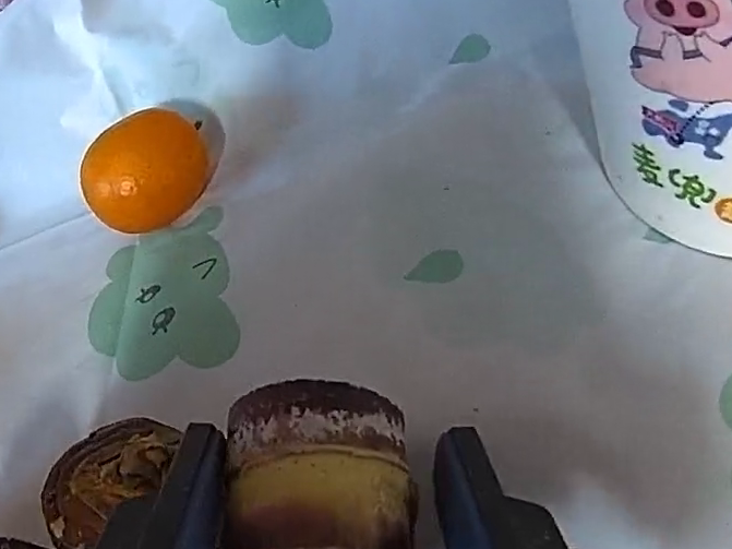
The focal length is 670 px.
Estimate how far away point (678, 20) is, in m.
0.10
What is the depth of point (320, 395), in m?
0.11
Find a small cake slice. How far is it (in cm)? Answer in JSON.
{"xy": [320, 494], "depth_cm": 9.9}
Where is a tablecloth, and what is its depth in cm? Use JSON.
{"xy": [538, 353], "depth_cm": 13.6}
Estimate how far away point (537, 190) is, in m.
0.17
